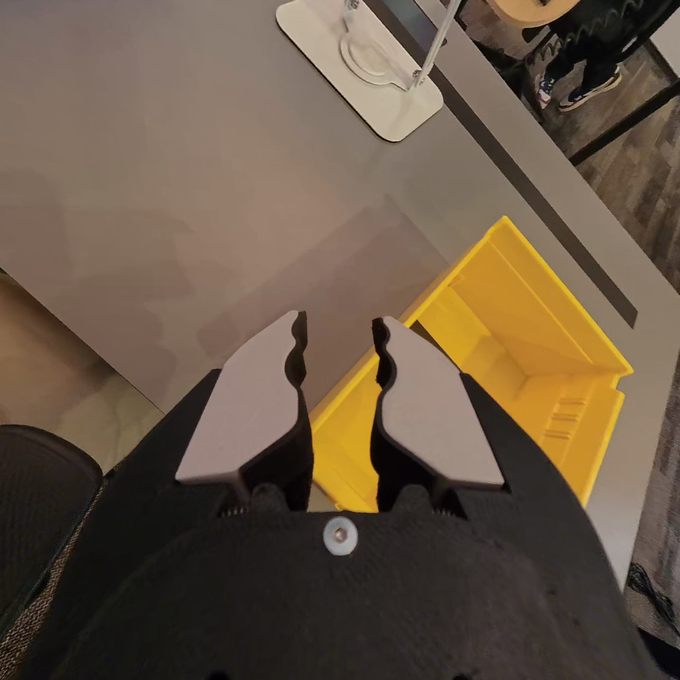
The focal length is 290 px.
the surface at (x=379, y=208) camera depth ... 36.2 centimeters
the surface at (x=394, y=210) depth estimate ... 36.9 centimeters
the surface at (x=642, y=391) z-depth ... 46.3 centimeters
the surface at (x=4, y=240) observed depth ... 22.4 centimeters
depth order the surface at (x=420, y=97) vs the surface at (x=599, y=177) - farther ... the surface at (x=599, y=177)
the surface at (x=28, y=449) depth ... 15.8 centimeters
